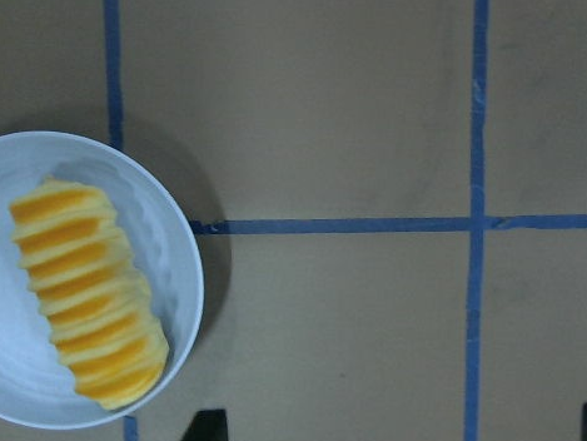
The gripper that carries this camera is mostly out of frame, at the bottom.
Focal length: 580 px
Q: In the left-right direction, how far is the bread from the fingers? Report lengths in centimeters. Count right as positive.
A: -18.2
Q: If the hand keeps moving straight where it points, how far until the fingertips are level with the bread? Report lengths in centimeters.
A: 20.2
